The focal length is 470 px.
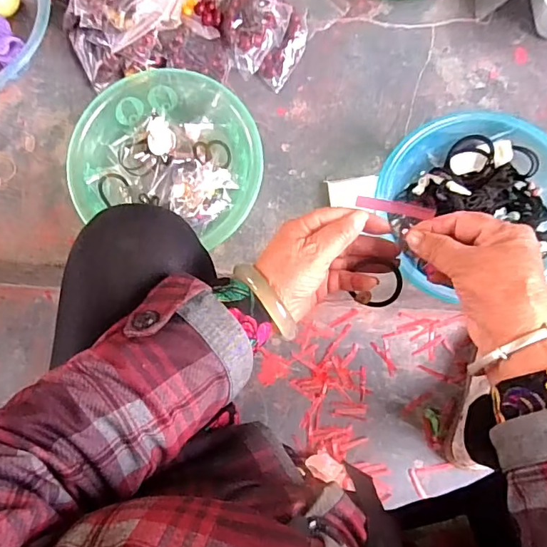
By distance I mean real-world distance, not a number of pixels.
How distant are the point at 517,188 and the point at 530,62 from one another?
0.195 metres

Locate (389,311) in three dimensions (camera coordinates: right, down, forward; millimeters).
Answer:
(189, 66, 812)

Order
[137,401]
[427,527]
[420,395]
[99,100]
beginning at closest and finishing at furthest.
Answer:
[137,401]
[427,527]
[99,100]
[420,395]

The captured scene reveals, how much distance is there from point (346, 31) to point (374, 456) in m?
0.633

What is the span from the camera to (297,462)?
0.391 metres

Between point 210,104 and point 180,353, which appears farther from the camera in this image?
point 210,104

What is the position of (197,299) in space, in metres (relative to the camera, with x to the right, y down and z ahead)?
(-0.057, 0.020, 0.346)

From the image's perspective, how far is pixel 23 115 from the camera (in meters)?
0.661

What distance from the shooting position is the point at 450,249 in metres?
0.363

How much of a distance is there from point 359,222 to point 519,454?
0.196 metres

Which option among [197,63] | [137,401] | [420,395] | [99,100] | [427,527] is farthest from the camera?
[420,395]

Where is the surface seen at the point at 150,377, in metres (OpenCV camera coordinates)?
(-0.085, 0.072, 0.313)

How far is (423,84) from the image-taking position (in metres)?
0.698

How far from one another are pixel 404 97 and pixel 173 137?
1.039 feet

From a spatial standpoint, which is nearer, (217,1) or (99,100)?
(99,100)

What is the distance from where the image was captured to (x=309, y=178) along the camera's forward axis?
66.7cm

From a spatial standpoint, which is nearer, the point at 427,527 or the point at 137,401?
the point at 137,401

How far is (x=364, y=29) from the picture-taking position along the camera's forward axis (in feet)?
2.323

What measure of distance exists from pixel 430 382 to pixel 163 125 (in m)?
0.569

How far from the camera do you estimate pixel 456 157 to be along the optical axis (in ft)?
2.117

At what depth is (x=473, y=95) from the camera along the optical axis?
27.64 inches

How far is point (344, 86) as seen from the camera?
69.4cm

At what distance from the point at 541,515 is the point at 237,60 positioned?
1.976 ft
